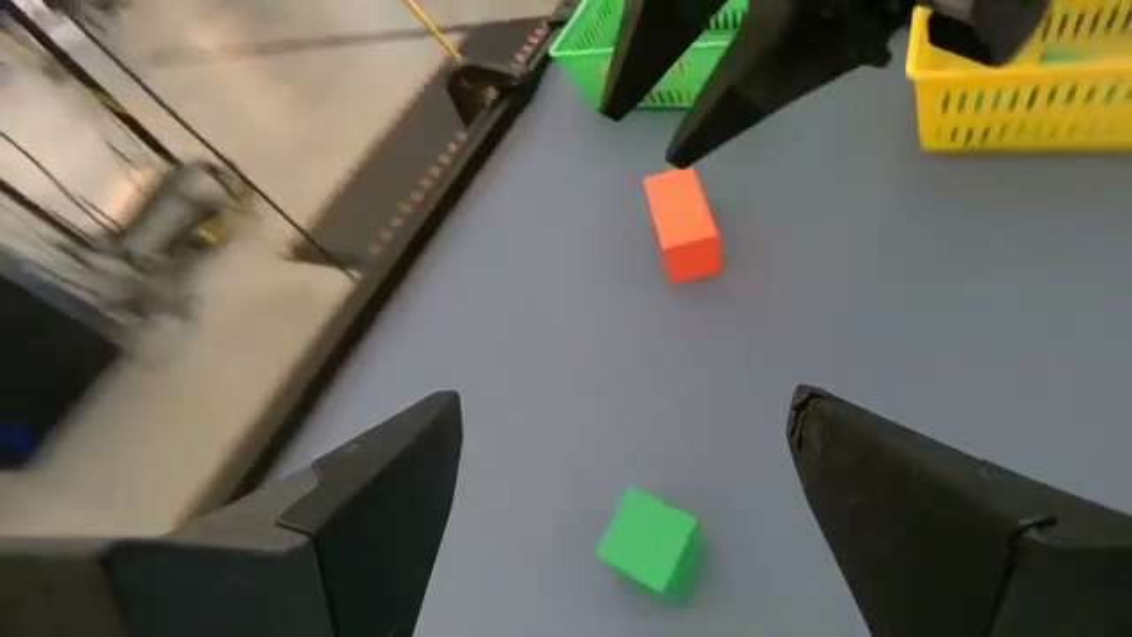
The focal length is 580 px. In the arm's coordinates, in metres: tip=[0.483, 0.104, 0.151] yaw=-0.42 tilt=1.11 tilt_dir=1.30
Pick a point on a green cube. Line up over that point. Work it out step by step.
Green cube: pixel (650, 538)
Spot straight below the gripper: (711, 628)
Error right in the image ≈ -0.015 m
Error up in the image ≈ 0.024 m
Image right, in the arm's axes = (cos(yaw), sin(yaw)) = (cos(-0.42), sin(-0.42)) = (0.913, -0.408)
Image up, in the arm's axes = (-sin(yaw), cos(yaw)) = (0.408, 0.913)
Move = error right × image right + error up × image up = -0.015 × (0.913, -0.408) + 0.024 × (0.408, 0.913) = (-0.004, 0.028) m
Target = tip + move = (0.483, 0.104) + (-0.004, 0.028) = (0.479, 0.132) m
Distance to move = √((-0.004)² + 0.028²) = 0.028 m
Lined up before the move (within 0.02 m)? 0.028 ≥ 0.02, so no
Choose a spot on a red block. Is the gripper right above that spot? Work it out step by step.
Red block: pixel (685, 225)
Spot straight below the gripper: (711, 628)
Error right in the image ≈ 0.020 m (measured parallel to the ground, though from here the point appears left of the landing spot)
Error up in the image ≈ 0.185 m
Image right, in the arm's axes = (cos(yaw), sin(yaw)) = (cos(-0.42), sin(-0.42)) = (0.913, -0.408)
Image up, in the arm's axes = (-sin(yaw), cos(yaw)) = (0.408, 0.913)
Move = error right × image right + error up × image up = 0.020 × (0.913, -0.408) + 0.185 × (0.408, 0.913) = (0.094, 0.161) m
Target = tip + move = (0.483, 0.104) + (0.094, 0.161) = (0.577, 0.265) m
Distance to move = √(0.094² + 0.161²) = 0.186 m
Lined up (within 0.02 m)? 0.186 ≥ 0.02, so no
